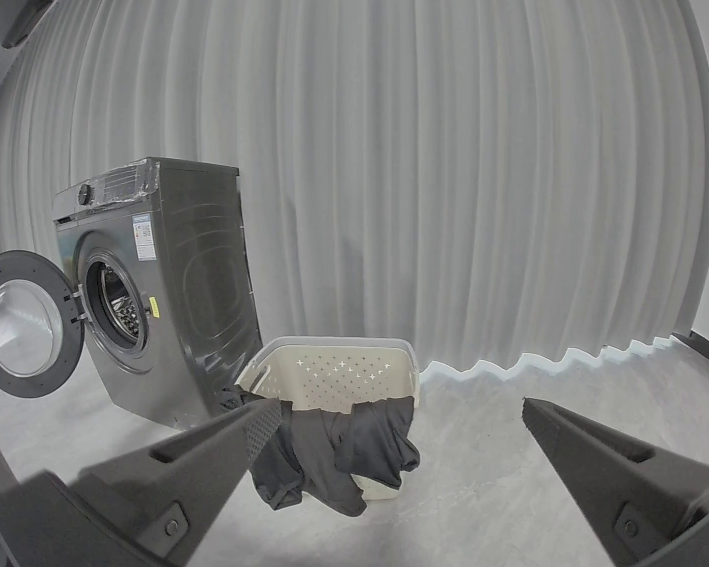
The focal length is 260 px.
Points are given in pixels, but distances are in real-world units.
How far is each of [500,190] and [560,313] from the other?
56.8 centimetres

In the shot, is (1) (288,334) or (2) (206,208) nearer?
(2) (206,208)

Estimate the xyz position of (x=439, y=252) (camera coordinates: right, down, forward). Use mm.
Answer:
(292, -107, 855)

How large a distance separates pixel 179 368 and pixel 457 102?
1.163 metres

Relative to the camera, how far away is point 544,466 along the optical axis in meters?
0.535

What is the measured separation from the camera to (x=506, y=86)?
0.617m

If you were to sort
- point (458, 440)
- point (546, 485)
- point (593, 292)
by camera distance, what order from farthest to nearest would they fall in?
point (593, 292)
point (458, 440)
point (546, 485)

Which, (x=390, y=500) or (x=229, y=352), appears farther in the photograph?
(x=229, y=352)

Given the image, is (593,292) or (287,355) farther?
(593,292)

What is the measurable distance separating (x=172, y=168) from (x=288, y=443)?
2.248 feet

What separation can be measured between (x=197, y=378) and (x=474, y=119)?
115.5 cm

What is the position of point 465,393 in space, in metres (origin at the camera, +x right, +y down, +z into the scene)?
(0.420, 0.434, 0.907)

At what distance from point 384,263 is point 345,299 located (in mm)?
222

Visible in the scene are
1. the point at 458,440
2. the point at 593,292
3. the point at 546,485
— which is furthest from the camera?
the point at 593,292

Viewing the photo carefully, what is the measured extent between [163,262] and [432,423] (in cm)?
92.1

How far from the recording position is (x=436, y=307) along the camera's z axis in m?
0.919

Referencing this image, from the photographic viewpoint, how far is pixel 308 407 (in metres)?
0.773

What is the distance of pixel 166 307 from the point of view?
0.600 meters

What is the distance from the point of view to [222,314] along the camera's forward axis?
826 millimetres

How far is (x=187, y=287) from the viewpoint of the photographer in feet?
2.173

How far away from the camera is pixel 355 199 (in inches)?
33.54

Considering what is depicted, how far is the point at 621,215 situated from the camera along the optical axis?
0.654 meters

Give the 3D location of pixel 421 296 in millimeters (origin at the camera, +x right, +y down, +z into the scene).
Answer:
(235, 46, 892)
